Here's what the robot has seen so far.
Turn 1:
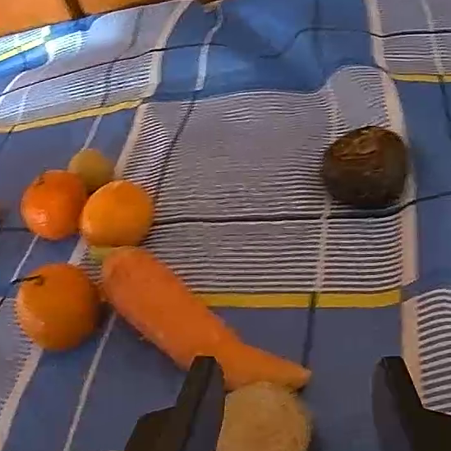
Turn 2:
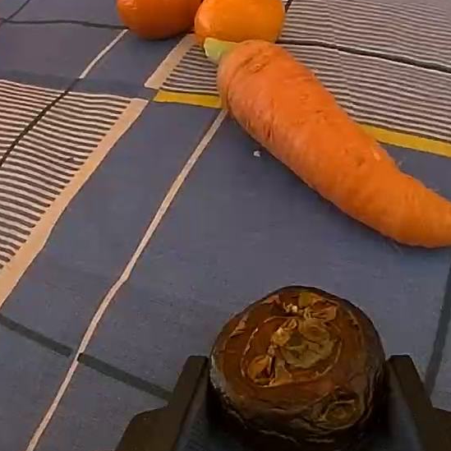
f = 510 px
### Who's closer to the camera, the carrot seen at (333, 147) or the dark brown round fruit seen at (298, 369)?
the dark brown round fruit

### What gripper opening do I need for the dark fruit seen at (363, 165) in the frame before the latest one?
approx. 42 millimetres

